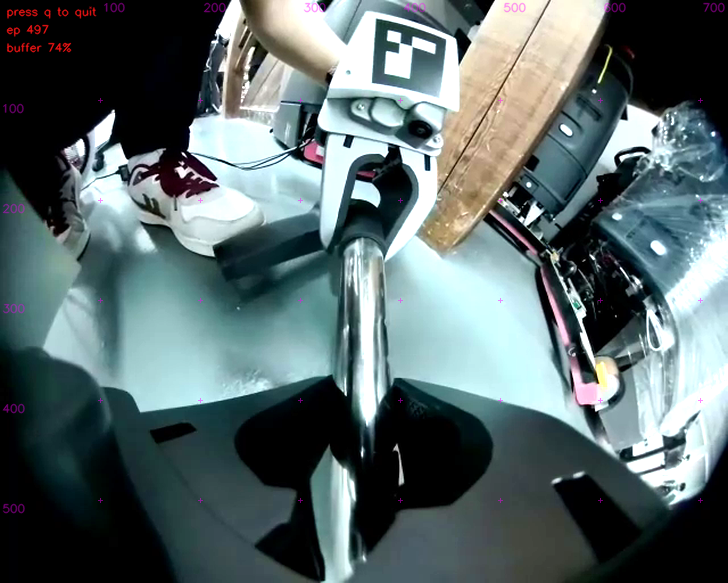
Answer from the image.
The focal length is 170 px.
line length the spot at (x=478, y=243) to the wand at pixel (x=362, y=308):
50cm
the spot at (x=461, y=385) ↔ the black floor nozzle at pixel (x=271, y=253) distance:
25cm
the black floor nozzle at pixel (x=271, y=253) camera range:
14cm
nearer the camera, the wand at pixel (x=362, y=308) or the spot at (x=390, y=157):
the wand at pixel (x=362, y=308)
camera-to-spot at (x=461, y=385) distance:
18cm
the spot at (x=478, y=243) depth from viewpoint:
44cm
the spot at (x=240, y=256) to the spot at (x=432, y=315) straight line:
23cm
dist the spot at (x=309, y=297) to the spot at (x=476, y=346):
24cm
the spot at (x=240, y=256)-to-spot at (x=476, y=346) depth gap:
10cm
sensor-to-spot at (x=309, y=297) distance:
18cm
